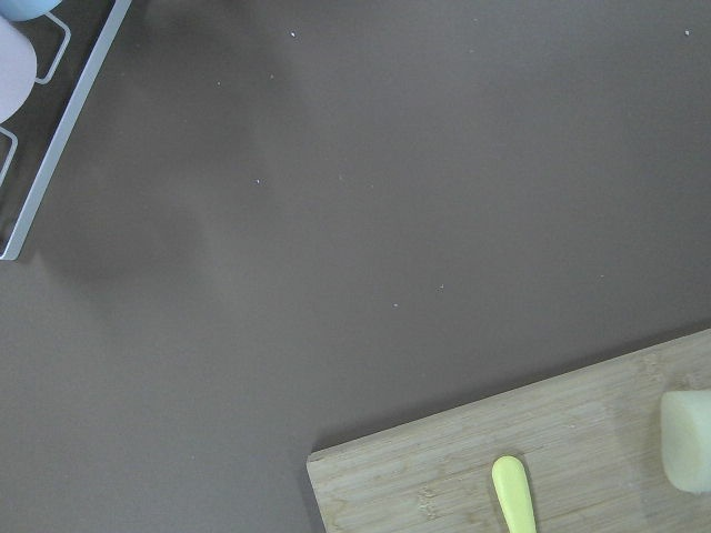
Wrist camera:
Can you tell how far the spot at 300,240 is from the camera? The depth is 37.7 centimeters.
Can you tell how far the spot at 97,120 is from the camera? The depth is 38.2 centimeters.
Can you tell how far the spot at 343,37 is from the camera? The depth is 38.1 centimeters.
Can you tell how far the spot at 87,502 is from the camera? The depth is 37.3 centimeters.
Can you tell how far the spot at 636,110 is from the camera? The depth is 37.5 centimeters.
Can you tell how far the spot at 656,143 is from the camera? The depth is 37.4 centimeters.
